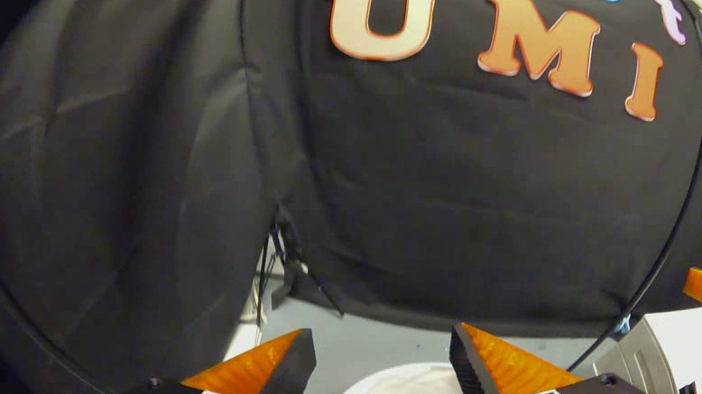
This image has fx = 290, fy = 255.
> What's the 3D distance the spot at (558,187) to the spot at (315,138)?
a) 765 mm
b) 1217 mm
a)
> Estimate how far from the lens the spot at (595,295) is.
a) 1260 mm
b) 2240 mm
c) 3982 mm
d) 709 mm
d)
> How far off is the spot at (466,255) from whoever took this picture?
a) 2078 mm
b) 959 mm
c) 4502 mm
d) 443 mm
b)
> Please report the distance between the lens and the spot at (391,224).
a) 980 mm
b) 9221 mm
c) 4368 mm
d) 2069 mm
a)
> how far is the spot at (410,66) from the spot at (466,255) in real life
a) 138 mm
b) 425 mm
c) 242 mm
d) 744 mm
d)
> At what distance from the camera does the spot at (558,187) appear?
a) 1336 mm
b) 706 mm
b)
